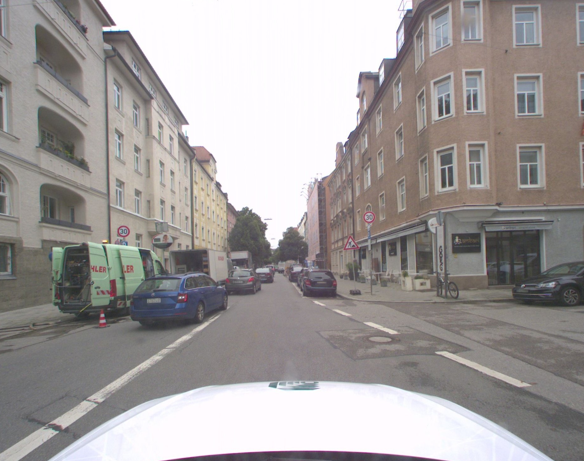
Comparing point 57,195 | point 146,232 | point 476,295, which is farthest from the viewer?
point 146,232

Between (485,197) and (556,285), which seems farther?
(485,197)

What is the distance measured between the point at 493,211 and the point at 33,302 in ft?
71.1

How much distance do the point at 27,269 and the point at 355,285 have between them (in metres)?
18.2

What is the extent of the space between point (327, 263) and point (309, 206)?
19.3 m

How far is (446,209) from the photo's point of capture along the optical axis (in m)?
14.7

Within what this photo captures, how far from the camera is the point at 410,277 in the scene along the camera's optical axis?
17.5 meters

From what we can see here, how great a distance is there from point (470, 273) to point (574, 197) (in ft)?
20.2

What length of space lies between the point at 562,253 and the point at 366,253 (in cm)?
1492

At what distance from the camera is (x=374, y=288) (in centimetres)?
1736

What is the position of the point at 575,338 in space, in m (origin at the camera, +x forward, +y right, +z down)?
(5.61, 5.35, 2.01)

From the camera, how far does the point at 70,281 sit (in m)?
10.2

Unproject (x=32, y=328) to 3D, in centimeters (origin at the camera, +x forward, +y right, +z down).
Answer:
(866, -763, 285)

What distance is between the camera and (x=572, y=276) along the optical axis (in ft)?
31.7

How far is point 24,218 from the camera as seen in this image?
1379 cm

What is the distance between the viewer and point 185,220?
123 ft

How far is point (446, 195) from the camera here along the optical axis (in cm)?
1489

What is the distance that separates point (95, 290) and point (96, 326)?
111 centimetres

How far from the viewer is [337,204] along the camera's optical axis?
41791mm

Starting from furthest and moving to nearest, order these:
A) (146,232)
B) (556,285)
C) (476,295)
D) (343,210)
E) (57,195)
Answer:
(343,210) > (146,232) > (57,195) > (476,295) > (556,285)

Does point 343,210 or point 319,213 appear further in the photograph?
point 319,213

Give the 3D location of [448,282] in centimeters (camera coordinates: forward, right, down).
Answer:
(1227, 634, 209)

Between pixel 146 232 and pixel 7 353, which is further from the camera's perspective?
pixel 146 232
